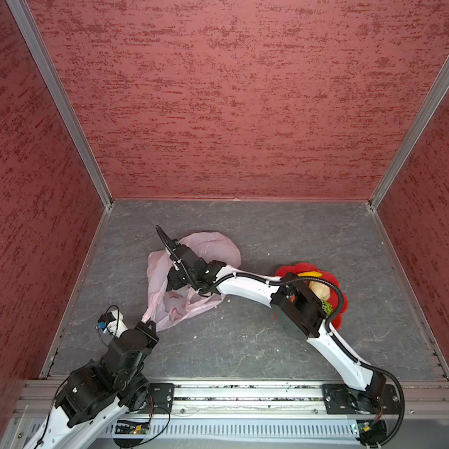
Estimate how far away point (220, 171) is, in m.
1.147
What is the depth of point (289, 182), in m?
1.199
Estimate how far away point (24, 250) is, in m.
0.768
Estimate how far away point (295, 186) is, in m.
1.205
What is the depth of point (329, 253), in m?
1.070
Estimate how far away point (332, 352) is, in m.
0.622
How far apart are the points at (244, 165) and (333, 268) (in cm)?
52.1
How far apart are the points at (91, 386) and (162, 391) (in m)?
0.285
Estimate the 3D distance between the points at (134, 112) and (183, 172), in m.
0.294
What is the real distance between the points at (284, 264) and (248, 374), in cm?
39.5
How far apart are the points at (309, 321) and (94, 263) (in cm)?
80.9
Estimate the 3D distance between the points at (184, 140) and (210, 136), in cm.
9.7
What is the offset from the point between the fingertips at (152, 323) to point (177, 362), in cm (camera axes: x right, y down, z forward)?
5.9, 12.8, 4.3
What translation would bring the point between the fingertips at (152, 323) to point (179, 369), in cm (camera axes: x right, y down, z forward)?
6.8, 14.5, 3.1
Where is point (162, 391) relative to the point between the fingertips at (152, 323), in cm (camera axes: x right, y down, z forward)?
2.9, 18.0, -1.5
